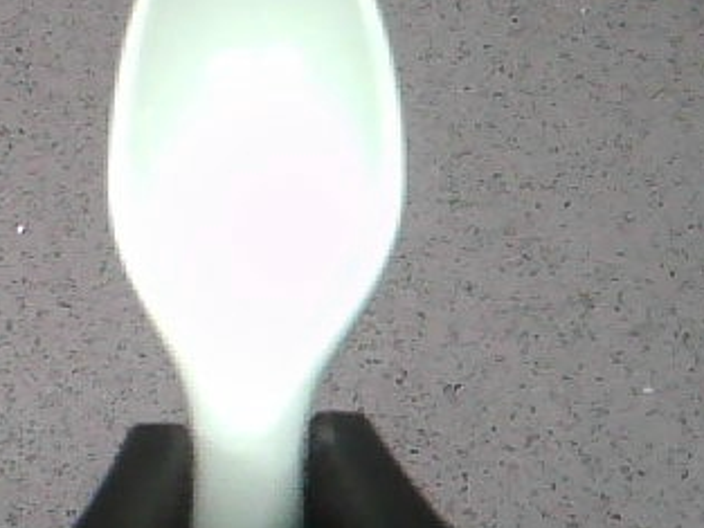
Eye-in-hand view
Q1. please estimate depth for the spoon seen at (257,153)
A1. 12.6 cm

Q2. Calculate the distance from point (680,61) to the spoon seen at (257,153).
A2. 47.8 cm

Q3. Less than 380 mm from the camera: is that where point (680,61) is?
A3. No

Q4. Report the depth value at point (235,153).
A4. 12.6 cm

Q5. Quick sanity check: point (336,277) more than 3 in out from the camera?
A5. Yes

